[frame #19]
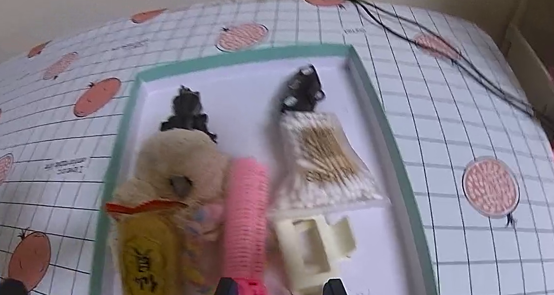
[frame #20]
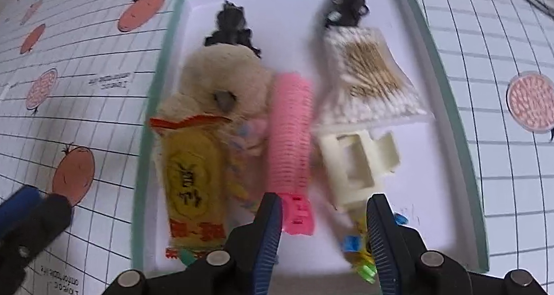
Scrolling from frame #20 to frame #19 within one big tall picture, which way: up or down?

Up.

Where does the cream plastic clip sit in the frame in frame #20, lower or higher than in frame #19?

Higher.

